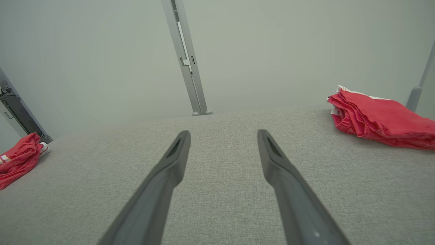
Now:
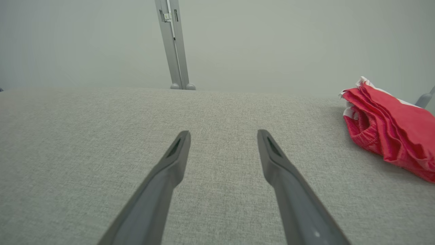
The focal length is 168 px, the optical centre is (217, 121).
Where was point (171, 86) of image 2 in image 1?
[192, 114]
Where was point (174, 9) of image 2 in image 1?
[191, 56]
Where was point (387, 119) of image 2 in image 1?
[355, 110]
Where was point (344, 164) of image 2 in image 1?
[332, 144]
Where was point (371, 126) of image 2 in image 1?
[346, 116]
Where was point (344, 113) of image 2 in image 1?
[331, 112]
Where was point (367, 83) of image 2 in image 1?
[343, 89]
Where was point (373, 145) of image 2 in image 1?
[350, 129]
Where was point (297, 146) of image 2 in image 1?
[300, 138]
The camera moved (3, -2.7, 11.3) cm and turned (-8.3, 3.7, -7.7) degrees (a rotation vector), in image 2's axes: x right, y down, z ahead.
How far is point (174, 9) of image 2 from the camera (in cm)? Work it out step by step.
Match in image 1: (191, 56)
Lens distortion: small
With the camera's turn undone = (191, 56) rotated by (8.3, -3.7, 7.7) degrees = (189, 21)
Disparity in x = 189 − 174 = 15 px
Pixels from centre = 189 − 217 = -28 px
Depth = (focal length × move right − pixels from centre × move ahead) / disparity = (168 × 3 − (-28) × 11.3) / 15 = (504 − (-316.4)) / 15 = 820.4 / 15 = 54.7 cm
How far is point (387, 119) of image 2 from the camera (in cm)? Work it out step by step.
Match in image 1: (355, 110)
Lens distortion: too large to triangulate
Depth ≈ 18.3 cm
